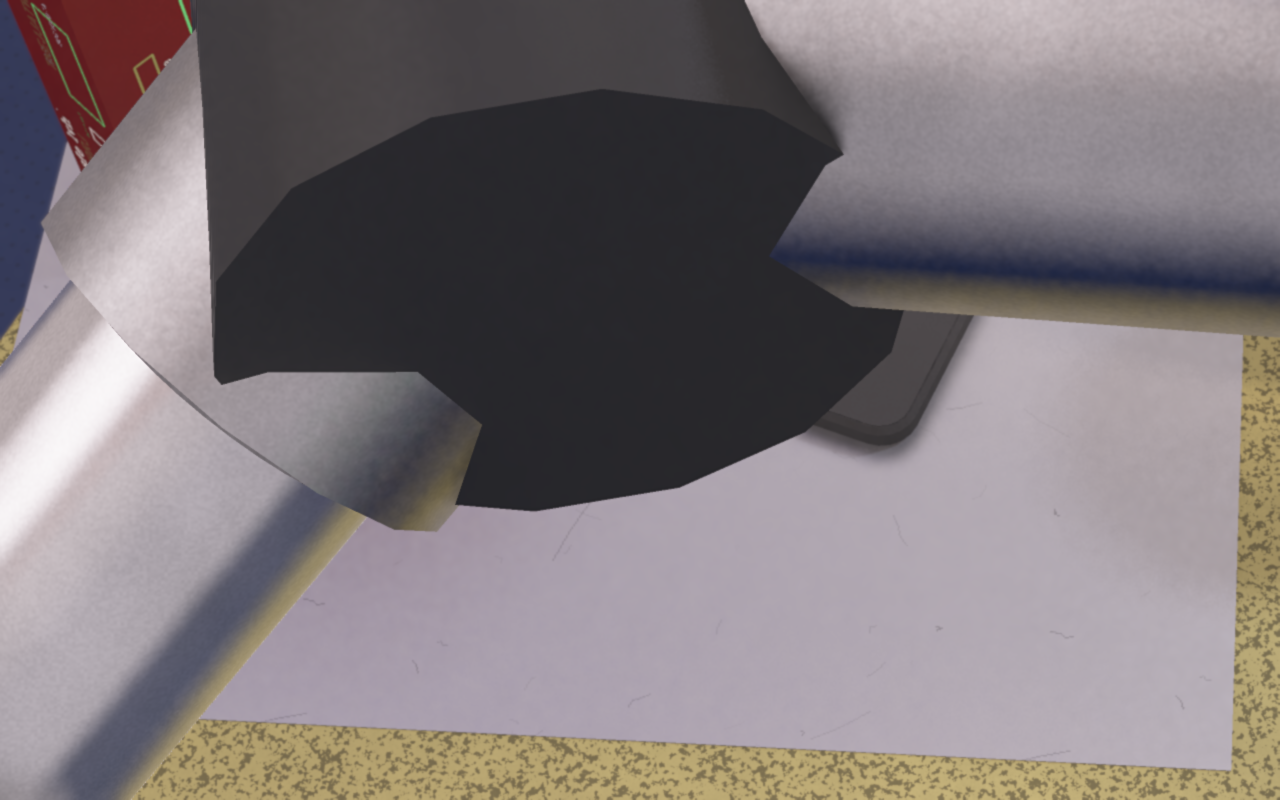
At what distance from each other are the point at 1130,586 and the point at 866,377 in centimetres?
9.2

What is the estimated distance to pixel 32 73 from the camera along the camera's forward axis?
7.221 ft

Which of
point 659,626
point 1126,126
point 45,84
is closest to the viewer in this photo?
point 1126,126

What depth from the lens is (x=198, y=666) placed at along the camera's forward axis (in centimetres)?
53.0

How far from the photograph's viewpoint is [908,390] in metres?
0.912

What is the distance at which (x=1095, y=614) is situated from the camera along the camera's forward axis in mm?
878

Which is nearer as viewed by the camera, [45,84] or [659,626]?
[659,626]

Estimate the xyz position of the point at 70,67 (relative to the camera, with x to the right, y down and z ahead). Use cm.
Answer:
(-15.3, -9.0, 91.9)

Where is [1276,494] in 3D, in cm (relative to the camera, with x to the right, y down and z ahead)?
(16.6, 2.5, 89.1)

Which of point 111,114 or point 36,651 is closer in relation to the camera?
point 36,651

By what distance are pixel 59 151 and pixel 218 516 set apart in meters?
1.684

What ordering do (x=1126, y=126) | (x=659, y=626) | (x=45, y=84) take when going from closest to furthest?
(x=1126, y=126) < (x=659, y=626) < (x=45, y=84)

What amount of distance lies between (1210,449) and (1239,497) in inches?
0.64

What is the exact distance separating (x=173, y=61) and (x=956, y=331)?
43.5cm

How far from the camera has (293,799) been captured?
877mm

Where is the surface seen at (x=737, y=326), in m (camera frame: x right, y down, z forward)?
(0.014, -0.011, 0.504)

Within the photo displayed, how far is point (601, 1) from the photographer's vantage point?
0.463 metres

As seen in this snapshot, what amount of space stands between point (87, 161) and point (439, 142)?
533mm

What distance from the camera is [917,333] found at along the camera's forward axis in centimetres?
92.2

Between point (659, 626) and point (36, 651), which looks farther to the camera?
point (659, 626)

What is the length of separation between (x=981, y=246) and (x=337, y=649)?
452mm

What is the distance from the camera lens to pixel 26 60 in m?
2.208

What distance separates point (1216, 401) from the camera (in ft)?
2.980
